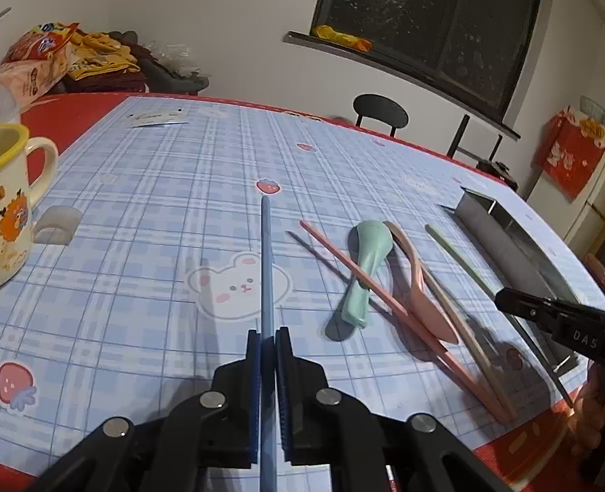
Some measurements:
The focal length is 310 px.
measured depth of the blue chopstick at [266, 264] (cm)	15
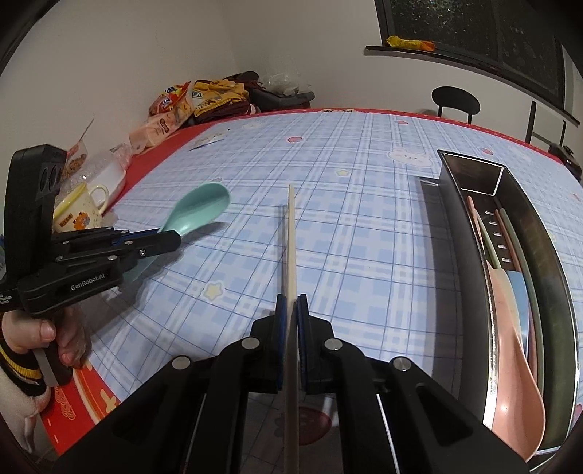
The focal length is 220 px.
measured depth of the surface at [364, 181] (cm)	23
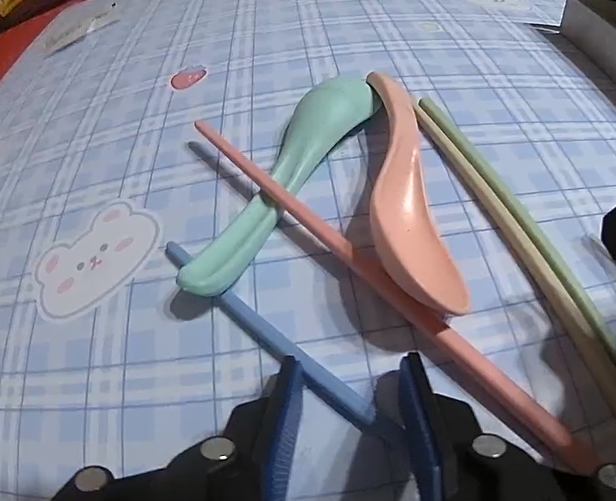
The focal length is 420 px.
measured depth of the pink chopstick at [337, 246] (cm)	15
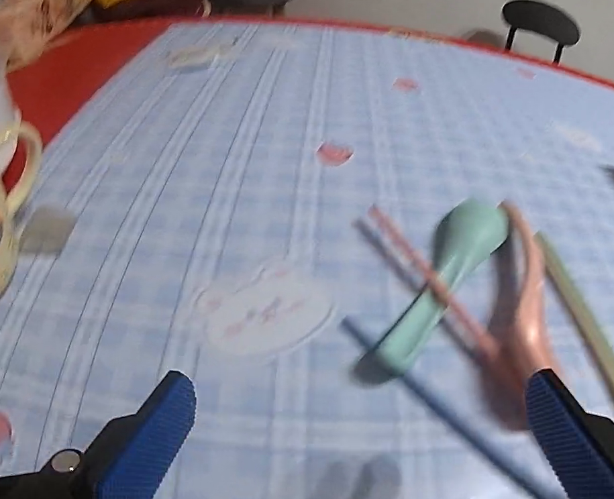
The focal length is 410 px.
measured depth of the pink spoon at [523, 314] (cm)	17
